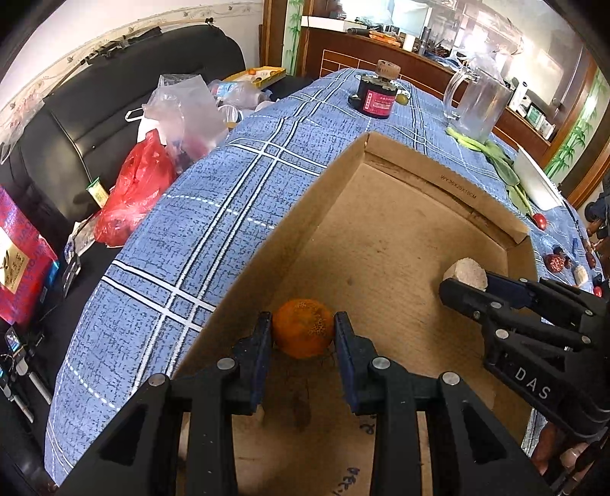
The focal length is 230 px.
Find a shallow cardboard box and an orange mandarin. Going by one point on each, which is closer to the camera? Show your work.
Shallow cardboard box: pixel (439, 179), depth ≈ 18.8 cm
Orange mandarin: pixel (303, 328), depth ≈ 10.3 cm
Comparison: 10.3 < 18.8
Closer: orange mandarin
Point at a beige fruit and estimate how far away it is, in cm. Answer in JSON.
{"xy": [465, 272], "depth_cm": 13.5}
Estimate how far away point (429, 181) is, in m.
0.194
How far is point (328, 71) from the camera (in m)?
0.845
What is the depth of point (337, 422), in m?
0.104
